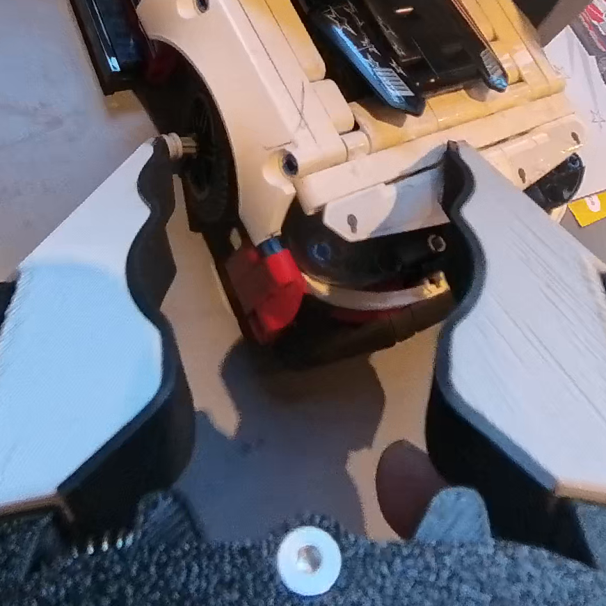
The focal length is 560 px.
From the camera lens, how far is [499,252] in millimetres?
96

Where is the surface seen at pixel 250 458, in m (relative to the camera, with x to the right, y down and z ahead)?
(-0.014, 0.039, 0.161)

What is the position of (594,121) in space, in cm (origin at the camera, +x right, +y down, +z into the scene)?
(13.6, -8.6, 24.5)

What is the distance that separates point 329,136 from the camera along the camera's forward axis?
0.130 m

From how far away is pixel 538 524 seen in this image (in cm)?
6.9

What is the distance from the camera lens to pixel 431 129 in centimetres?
14.6

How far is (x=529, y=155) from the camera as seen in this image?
0.512ft

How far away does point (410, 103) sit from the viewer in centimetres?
13.2

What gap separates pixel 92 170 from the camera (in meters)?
0.161

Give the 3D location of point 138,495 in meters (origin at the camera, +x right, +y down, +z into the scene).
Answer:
(-0.020, 0.022, 0.074)

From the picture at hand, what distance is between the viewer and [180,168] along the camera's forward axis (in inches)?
6.34

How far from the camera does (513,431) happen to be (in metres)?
0.071

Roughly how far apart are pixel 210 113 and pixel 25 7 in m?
0.078
